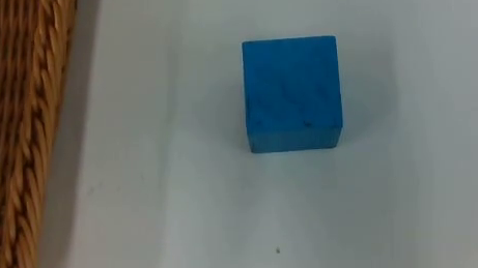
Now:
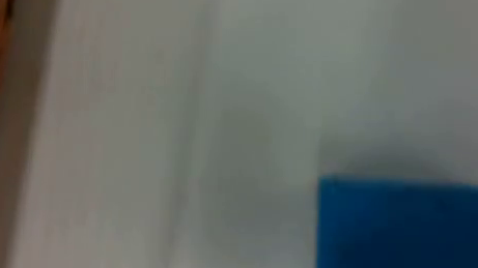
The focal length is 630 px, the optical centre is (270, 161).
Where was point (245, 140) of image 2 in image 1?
[208, 61]
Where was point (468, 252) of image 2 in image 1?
[312, 63]
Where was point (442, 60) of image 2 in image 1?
[307, 12]
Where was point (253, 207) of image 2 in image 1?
[216, 94]
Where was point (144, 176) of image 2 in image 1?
[155, 85]
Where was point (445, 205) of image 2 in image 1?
[300, 45]
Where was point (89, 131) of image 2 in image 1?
[123, 66]
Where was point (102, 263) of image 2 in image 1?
[135, 131]
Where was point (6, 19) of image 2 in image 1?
[75, 10]
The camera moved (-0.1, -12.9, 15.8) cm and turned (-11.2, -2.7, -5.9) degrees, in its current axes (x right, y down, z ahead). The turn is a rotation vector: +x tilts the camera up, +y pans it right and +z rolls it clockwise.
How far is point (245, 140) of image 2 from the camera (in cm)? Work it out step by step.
Match in image 1: (208, 61)
Lens distortion: small
Corrected for the turn = (208, 61) rotated by (11.2, 2.7, 5.9) degrees = (253, -75)
Disparity in y = -75 - 140 = -215 px
Pixels from centre = -75 - 161 = -236 px
Depth = (focal length * move down - pixels from centre * move ahead) / disparity = (630 * (-12.9) - (-236) * 15.8) / (-215) = (-8127 - (-3728.8)) / (-215) = -4398.2 / (-215) = 20.5 cm
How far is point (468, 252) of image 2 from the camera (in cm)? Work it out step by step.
Match in image 1: (312, 63)
Lens distortion: small
Corrected for the turn = (312, 63) rotated by (11.2, 2.7, 5.9) degrees = (362, -63)
Disparity in y = -63 - 252 = -315 px
Pixels from centre = -63 - 161 = -224 px
Depth = (focal length * move down - pixels from centre * move ahead) / disparity = (630 * (-12.9) - (-224) * 15.8) / (-315) = (-8127 - (-3539.2)) / (-315) = -4587.8 / (-315) = 14.6 cm
